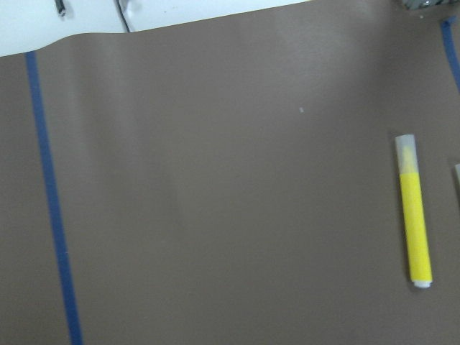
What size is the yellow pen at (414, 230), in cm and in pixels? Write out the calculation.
True span ~ 13.7 cm
Endpoints: (403, 135), (422, 287)
Span in pixels = sqrt((422 - 403)**2 + (287 - 135)**2) = 153 px
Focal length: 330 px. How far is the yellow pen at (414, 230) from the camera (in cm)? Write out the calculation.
Depth = focal length * true span / span in pixels = 330 * 13.7 / 153 = 29.5 cm
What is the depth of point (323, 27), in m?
0.33
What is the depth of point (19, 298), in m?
0.28
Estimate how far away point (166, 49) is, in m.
0.32
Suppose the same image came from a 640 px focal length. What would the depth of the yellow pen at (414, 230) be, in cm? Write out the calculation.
Depth = focal length * true span / span in pixels = 640 * 13.7 / 153 = 57.3 cm
